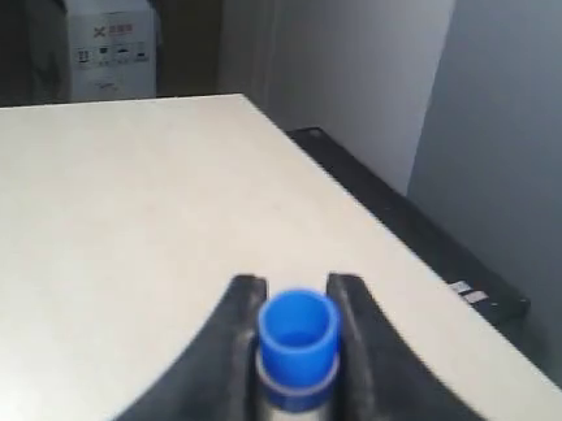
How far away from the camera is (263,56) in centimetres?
155.3

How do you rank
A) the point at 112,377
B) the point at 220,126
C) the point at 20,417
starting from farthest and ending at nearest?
the point at 220,126 > the point at 112,377 > the point at 20,417

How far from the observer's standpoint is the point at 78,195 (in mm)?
641

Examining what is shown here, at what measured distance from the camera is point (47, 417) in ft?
1.394

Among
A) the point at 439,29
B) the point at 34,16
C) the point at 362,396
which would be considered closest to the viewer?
the point at 362,396

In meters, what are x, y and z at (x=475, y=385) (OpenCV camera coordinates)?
(0.149, 0.133, 0.504)

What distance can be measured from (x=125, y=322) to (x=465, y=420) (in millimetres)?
455

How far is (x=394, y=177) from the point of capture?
1.159m

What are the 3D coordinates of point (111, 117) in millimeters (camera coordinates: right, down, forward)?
(-210, -116, 796)

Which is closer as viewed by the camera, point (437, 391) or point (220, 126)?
point (437, 391)

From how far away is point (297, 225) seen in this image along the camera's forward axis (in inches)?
25.74

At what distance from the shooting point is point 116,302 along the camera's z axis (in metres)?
0.522

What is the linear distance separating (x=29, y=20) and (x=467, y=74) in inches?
48.28

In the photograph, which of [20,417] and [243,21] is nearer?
[20,417]

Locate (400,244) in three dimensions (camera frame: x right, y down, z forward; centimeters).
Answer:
(12.1, 3.5, 65.3)

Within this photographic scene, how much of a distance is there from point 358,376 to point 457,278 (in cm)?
88.3

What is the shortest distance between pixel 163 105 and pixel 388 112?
0.459m

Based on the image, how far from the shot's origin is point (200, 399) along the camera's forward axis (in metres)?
0.078

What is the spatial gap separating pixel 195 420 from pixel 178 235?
541 millimetres

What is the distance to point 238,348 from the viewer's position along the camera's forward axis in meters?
0.091

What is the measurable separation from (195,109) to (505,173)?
1.471 ft

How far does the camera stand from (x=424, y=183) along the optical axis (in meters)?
1.086

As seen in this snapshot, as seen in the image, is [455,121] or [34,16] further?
[34,16]
